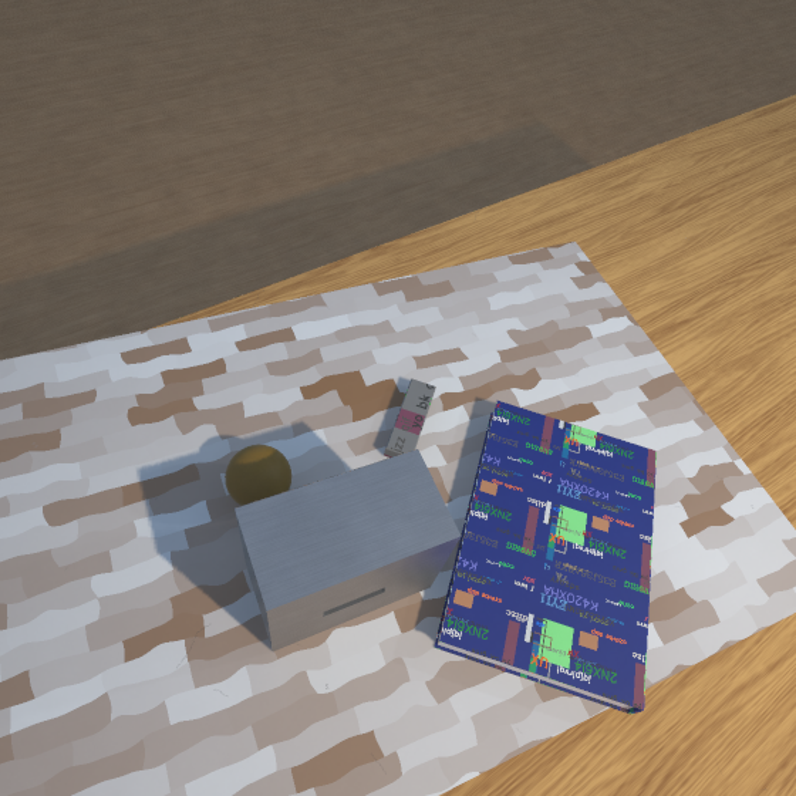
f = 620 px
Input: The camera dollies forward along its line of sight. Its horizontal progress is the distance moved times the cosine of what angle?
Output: 56 deg
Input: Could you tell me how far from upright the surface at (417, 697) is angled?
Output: 90 deg
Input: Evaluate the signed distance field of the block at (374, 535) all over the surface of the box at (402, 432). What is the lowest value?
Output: 3.6 cm
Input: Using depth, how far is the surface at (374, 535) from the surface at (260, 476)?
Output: 9.3 cm
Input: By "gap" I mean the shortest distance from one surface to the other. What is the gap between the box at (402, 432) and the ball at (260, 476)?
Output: 6.5 cm
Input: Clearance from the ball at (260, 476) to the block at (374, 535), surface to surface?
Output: 2.4 cm
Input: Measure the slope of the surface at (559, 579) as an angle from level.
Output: 0 deg
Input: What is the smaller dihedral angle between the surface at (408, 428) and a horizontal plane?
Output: 0 deg
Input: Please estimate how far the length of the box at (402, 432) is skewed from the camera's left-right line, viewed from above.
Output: 73 deg
